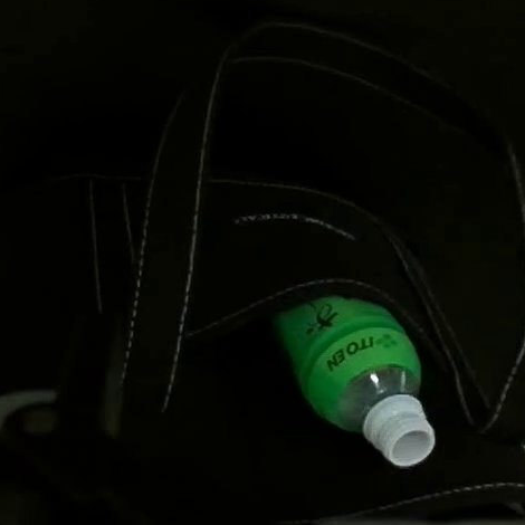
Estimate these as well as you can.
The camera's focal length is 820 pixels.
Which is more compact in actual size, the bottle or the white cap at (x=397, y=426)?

the white cap

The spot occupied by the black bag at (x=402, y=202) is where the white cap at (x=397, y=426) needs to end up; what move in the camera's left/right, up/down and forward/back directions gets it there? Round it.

3 in to the right, then 5 in up, then 11 in forward

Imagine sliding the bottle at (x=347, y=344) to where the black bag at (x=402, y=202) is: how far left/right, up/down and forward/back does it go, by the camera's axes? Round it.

4 in to the right, then 4 in up, then 10 in forward

